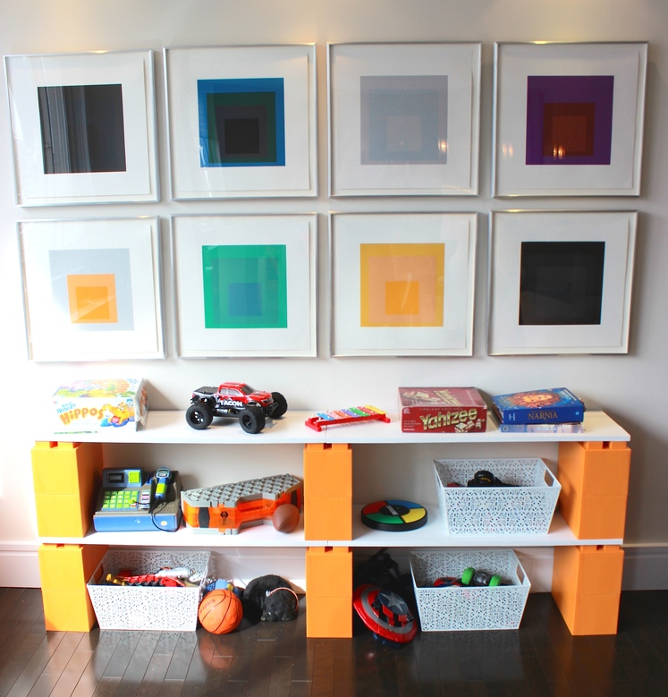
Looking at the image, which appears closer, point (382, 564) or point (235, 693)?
point (235, 693)

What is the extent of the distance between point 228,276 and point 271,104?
0.61 metres

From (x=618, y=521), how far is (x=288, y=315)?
133 centimetres

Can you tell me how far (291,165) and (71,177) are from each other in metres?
0.78

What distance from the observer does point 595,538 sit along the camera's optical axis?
7.22 feet

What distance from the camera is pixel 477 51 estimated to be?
2162 mm

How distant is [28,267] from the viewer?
2.36 m

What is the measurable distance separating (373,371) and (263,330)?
43cm

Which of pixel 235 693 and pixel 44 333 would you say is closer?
pixel 235 693

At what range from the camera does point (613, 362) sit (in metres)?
2.38

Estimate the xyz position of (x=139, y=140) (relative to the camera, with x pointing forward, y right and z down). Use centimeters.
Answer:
(225, -67, -71)

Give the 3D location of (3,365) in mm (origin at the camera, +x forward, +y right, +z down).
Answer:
(2438, -1234, 63)

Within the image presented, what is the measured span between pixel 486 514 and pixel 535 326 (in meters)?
0.69

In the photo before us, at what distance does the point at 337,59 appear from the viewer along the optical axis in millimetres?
2180

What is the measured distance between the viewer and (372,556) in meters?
2.47

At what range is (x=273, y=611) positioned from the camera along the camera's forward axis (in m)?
2.33

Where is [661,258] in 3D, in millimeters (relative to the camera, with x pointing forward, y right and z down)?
(2308, 1156, -319)

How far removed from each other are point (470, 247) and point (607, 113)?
2.06ft

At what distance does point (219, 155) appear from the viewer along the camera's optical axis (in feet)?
7.38

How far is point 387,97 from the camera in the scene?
7.22 ft
